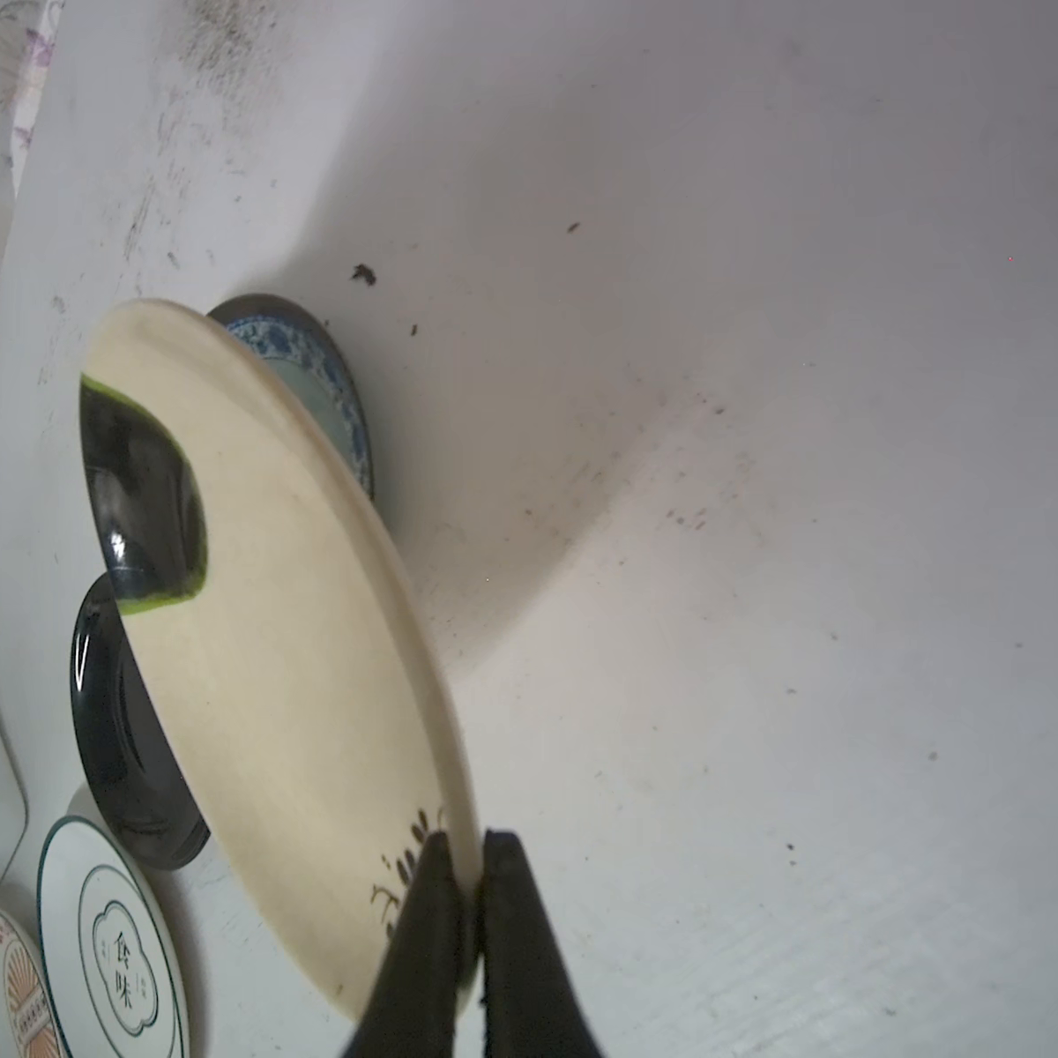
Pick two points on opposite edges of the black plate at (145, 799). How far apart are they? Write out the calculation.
Actual size: about 14.3 cm
Edge pixels: (76, 622), (172, 869)
Apparent size = sqrt((172 - 76)^2 + (869 - 622)^2) = 265 px
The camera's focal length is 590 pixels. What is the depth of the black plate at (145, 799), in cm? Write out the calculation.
Depth = focal length * actual size / apparent size = 590 * 14.3 / 265 = 31.8 cm
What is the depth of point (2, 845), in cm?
45.1
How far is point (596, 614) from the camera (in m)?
0.185
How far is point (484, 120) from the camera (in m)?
0.198
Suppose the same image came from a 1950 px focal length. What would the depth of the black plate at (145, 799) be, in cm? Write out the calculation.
Depth = focal length * actual size / apparent size = 1950 * 14.3 / 265 = 105.2 cm
